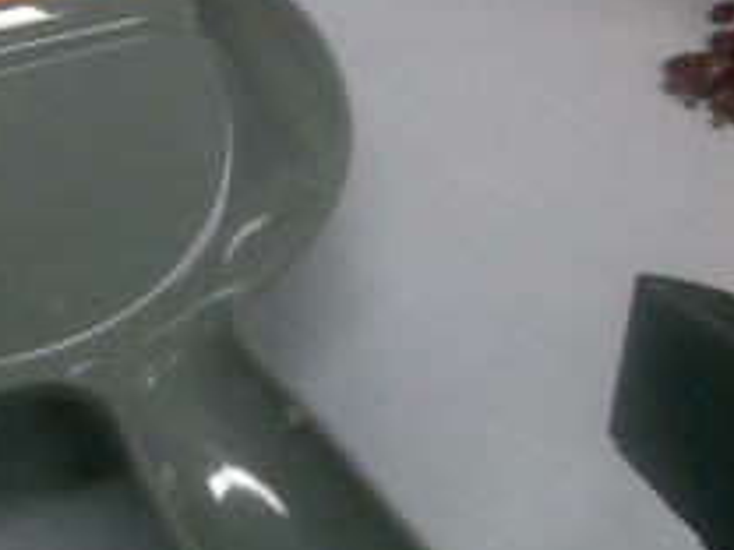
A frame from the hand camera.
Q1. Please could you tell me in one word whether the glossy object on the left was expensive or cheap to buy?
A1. Unknown.

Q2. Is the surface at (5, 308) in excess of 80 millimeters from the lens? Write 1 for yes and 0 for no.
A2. 1

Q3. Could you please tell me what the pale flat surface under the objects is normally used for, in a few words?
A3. Resting things on.

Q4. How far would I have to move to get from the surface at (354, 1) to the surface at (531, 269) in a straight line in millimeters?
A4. 116 millimeters

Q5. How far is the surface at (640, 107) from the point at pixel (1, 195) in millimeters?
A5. 199 millimeters

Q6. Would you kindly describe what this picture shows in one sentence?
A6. A glossy grey-green object with a rounded, recessed part lies on a pale surface, with a cluster of small reddish-brown pieces at the top right and a dark, angular block shape at the right edge.

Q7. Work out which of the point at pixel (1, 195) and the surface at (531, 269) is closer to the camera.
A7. the point at pixel (1, 195)

